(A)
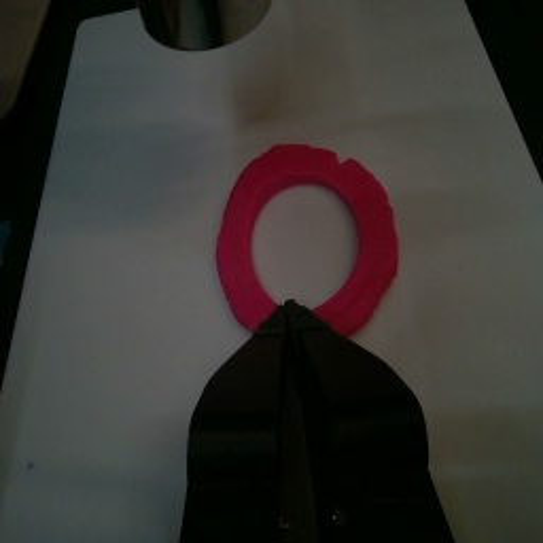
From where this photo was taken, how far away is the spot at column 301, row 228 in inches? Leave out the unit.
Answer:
6.4
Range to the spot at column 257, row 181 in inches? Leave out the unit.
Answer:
6.7
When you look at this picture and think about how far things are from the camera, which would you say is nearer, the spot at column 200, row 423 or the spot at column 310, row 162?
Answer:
spot at column 200, row 423
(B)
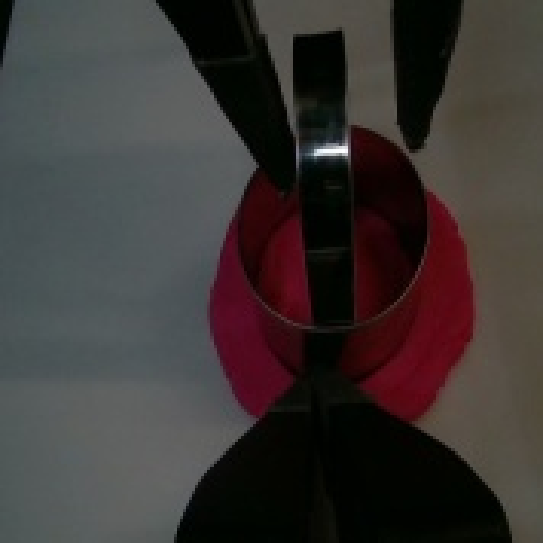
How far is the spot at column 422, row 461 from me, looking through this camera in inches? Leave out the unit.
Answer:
3.3
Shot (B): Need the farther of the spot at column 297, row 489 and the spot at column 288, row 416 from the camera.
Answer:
spot at column 288, row 416
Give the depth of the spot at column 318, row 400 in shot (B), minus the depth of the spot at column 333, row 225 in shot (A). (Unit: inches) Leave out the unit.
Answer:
-1.6
